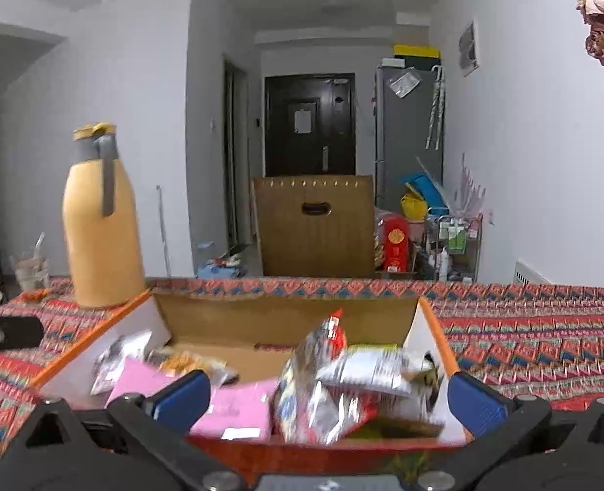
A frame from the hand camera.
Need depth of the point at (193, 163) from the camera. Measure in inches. Its depth is about 110.3 in.
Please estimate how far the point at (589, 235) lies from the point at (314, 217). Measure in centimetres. Around 85.3 cm, point to point.
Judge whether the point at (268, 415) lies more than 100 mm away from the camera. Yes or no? yes
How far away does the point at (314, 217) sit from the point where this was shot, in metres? I'd say 1.154 m.
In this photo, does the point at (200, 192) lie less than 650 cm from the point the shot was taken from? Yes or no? yes
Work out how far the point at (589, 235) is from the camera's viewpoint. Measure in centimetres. Somewhere near 82.0 cm.
